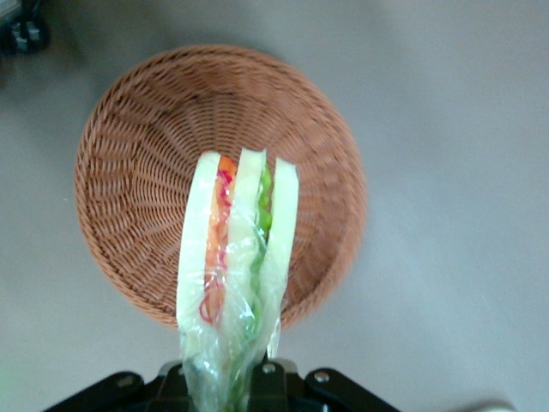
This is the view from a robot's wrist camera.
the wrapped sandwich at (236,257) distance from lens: 0.134 metres
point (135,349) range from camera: 0.437 metres
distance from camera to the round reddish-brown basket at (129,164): 0.364 metres
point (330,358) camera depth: 0.406 metres
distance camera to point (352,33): 0.324 metres
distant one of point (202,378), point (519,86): point (519,86)
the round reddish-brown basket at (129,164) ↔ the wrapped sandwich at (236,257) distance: 0.281 metres
